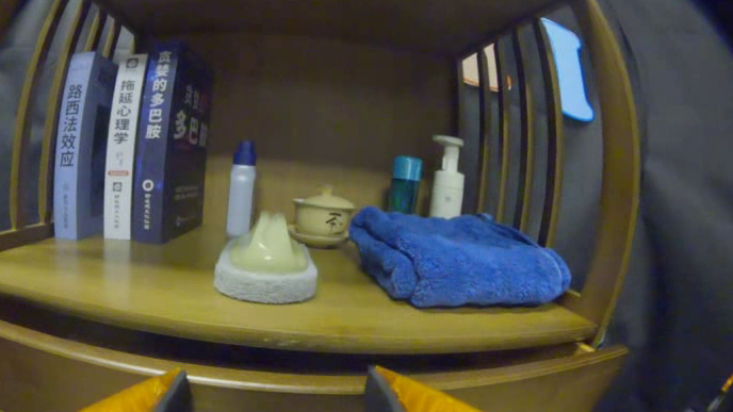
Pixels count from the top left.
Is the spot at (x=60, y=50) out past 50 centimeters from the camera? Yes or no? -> no
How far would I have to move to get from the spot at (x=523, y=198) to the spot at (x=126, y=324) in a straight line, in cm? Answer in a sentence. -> The real-world distance between the spot at (x=523, y=198) and the spot at (x=126, y=324) is approximately 40.1 centimeters.
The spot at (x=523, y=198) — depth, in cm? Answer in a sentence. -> From the viewpoint of this photo, the spot at (x=523, y=198) is 37.9 centimeters away.
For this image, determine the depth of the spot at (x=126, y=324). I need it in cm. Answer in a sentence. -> The z-distance from the camera to the spot at (x=126, y=324) is 15.3 centimeters.
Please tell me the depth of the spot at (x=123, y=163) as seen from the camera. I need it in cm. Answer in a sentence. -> In this image, the depth of the spot at (x=123, y=163) is roughly 31.8 centimeters.
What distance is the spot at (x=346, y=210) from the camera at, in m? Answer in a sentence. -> From where the picture was taken, the spot at (x=346, y=210) is about 0.424 meters away.
